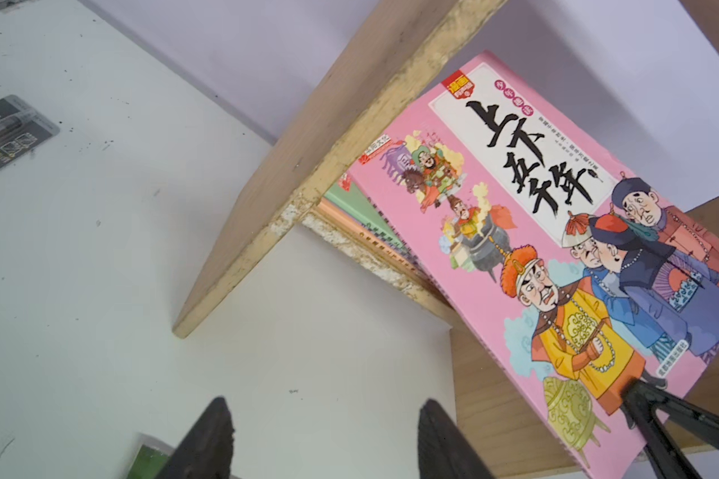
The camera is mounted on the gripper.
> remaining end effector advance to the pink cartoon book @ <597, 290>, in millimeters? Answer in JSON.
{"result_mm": 137}
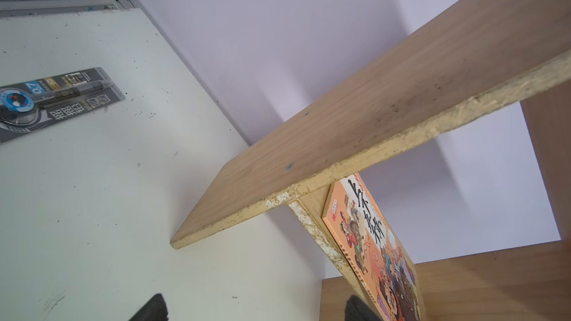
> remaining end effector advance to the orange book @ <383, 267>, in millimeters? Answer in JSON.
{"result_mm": 160}
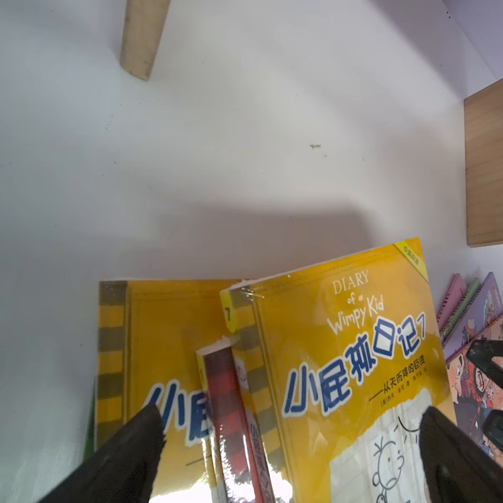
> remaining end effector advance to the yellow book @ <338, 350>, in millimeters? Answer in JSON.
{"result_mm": 46}
